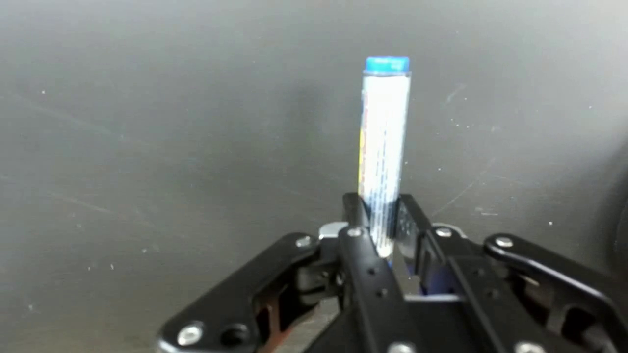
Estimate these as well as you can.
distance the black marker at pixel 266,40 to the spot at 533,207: Not in the image
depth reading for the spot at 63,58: 22.0cm
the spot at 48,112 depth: 23.1cm
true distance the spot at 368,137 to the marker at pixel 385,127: 0.9cm
